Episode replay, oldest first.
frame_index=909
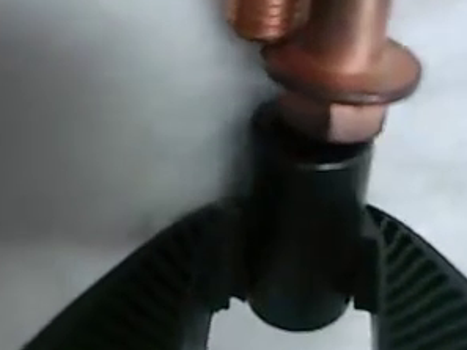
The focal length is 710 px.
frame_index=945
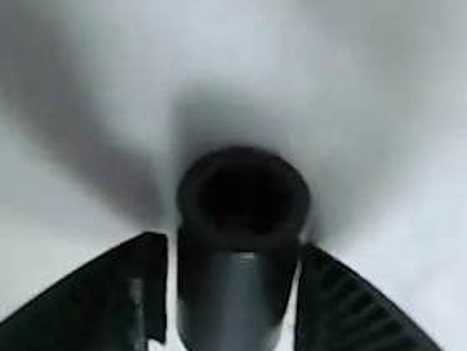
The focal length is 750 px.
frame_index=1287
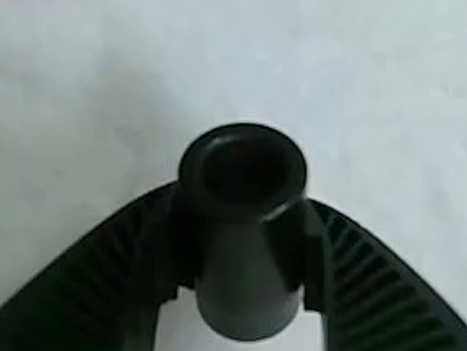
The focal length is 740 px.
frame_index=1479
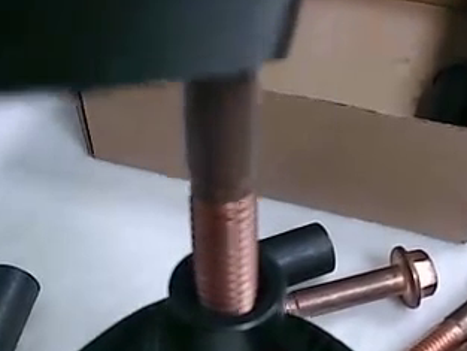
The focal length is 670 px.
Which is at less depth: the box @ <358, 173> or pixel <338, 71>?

The box @ <358, 173>

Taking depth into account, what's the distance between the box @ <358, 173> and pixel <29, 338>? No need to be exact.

Roughly 121 mm

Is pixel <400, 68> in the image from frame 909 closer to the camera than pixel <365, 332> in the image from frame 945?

Yes

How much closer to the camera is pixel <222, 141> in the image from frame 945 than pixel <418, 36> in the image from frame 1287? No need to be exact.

42 mm

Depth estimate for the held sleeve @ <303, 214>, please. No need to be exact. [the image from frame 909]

Roughly 102 mm

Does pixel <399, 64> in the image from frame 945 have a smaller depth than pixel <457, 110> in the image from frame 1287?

Yes

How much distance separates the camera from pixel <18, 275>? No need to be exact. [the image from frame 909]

Roughly 121 mm

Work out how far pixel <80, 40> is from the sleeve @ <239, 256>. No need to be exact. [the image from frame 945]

Roughly 36 mm

